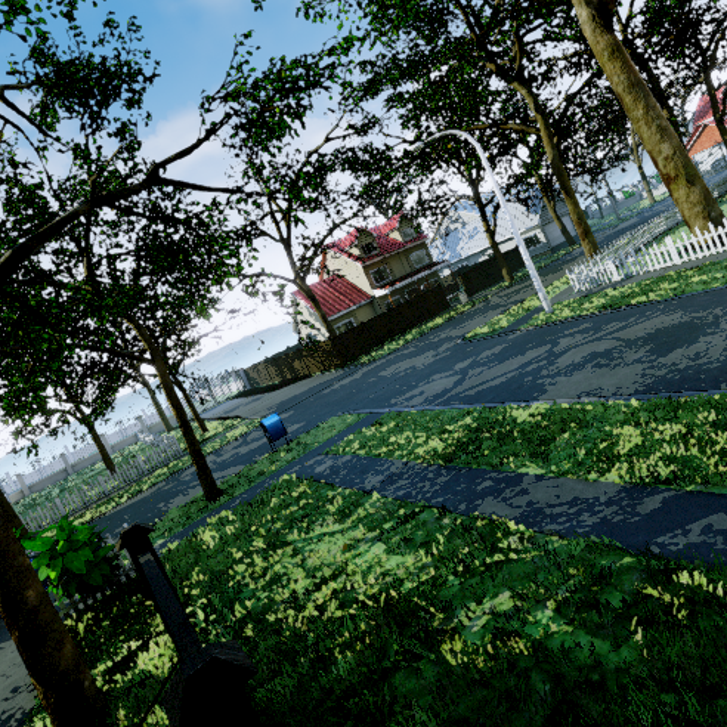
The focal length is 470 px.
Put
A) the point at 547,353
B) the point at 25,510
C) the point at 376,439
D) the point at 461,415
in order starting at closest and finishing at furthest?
the point at 461,415 → the point at 376,439 → the point at 547,353 → the point at 25,510

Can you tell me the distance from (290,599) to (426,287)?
128ft

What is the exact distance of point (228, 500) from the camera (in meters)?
14.3

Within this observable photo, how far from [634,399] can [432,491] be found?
13.4ft

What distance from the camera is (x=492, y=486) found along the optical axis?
8030 millimetres

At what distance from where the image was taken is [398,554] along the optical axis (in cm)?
726

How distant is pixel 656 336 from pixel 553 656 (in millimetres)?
9675

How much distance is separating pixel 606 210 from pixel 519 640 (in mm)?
70698

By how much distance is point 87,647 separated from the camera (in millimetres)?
8674

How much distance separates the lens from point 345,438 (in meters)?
14.9

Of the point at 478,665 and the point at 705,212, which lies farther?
the point at 705,212

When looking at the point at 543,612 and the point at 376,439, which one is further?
the point at 376,439

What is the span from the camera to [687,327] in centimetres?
1133

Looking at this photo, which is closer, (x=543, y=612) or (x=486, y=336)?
(x=543, y=612)

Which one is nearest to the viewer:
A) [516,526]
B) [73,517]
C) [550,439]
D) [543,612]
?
[543,612]

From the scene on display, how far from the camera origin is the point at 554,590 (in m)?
5.29

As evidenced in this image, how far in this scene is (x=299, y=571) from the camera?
8.03 m

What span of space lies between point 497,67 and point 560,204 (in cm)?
2513

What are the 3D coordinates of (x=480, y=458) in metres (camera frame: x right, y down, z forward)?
(2.25, 1.80, 9.29)

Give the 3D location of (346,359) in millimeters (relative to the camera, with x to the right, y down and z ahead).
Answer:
(-1231, -346, 33278)

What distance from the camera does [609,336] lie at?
13338mm

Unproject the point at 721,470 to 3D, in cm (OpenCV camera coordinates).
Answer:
(439, 129, 599)

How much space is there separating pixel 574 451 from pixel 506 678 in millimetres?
4338
